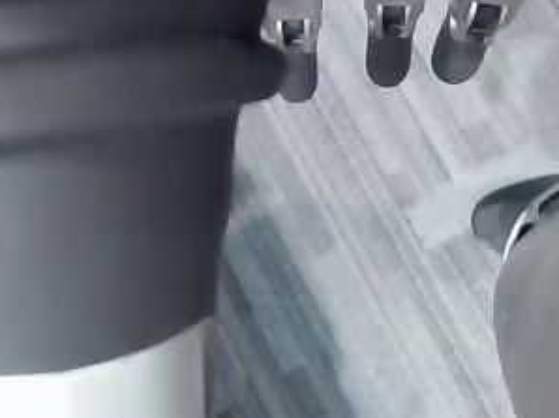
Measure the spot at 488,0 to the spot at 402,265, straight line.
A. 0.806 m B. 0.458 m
B
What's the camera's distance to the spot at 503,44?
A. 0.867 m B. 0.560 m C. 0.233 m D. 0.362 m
B
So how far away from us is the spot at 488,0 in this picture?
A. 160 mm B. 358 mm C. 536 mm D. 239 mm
A
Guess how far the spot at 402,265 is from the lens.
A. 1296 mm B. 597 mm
B
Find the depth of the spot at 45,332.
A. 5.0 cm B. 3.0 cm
A
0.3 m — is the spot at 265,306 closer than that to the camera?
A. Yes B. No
B
